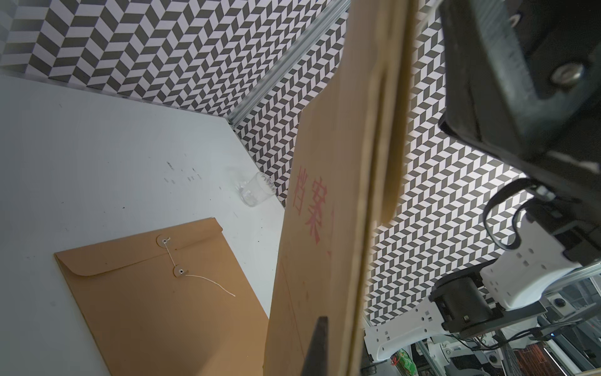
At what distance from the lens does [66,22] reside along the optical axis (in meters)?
0.319

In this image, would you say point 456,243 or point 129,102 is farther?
point 456,243

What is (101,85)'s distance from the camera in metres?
0.416

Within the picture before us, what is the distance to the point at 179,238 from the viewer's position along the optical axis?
0.378 m

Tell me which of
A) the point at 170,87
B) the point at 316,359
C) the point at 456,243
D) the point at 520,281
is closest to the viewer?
the point at 316,359

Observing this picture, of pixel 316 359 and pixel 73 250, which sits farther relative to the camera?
pixel 73 250

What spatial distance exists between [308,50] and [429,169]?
0.509 metres

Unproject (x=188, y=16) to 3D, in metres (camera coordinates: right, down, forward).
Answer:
(-0.246, -0.331, 0.405)

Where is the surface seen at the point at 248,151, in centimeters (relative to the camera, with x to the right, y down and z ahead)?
(-25.0, -16.8, 78.7)

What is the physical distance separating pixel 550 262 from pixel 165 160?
2.092 feet

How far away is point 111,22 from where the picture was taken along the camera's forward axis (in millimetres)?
349

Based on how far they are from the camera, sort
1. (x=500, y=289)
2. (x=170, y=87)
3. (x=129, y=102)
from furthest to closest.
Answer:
(x=170, y=87), (x=129, y=102), (x=500, y=289)

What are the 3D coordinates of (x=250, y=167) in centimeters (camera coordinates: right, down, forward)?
(-21.3, -9.8, 68.7)

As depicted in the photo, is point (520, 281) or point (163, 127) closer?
point (520, 281)

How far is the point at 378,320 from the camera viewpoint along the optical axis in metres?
0.805

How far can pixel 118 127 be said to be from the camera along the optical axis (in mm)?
411

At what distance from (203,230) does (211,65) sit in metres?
0.391

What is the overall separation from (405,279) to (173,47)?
88.3 centimetres

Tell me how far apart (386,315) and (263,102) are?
0.850 meters

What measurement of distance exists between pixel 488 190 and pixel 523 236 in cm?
46.3

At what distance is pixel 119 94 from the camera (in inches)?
17.68

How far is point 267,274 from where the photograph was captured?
0.506 meters

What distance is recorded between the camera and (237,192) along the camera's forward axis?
58.3 centimetres
